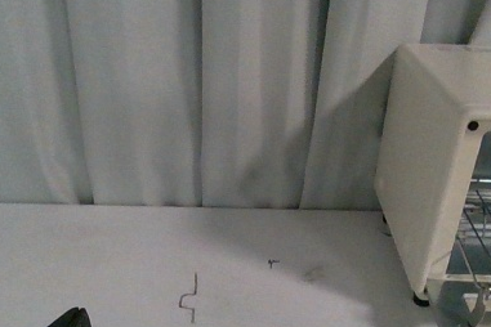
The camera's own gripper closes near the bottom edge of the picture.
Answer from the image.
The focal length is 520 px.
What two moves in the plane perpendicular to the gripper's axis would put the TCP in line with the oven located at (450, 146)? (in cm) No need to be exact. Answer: 15 cm right; 9 cm down
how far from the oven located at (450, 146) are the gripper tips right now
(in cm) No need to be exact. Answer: Approx. 33 cm
